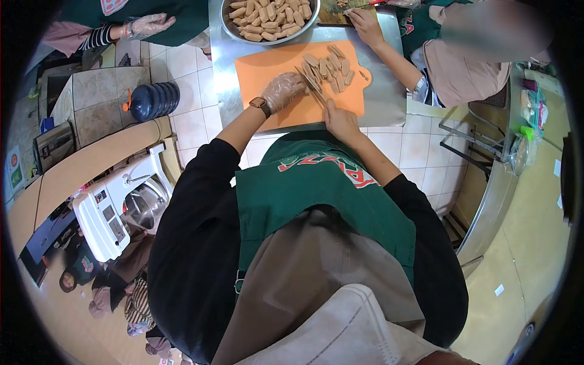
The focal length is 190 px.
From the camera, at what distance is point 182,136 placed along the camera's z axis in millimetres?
1309

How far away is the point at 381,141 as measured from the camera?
4.052 feet

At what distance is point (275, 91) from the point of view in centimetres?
40.6

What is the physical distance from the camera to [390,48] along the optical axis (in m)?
0.350

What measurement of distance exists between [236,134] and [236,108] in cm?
18.5

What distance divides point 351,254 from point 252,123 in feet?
1.097

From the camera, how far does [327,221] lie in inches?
7.30

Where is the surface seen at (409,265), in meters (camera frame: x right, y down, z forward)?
(0.128, 0.093, 0.157)

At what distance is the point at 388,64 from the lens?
1.286 ft

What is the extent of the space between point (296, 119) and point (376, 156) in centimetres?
24.7

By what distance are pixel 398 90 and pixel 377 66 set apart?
3.95 inches

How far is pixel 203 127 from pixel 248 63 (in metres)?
0.999

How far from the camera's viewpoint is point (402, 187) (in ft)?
1.168

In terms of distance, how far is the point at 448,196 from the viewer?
142.4cm

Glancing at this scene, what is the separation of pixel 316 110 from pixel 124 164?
53.63 inches

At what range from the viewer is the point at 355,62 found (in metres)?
0.426

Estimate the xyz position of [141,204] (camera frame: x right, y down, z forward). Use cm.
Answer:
(-137.7, 22.2, 128.8)

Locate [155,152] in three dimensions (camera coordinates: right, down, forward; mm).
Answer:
(-1071, -215, 1177)
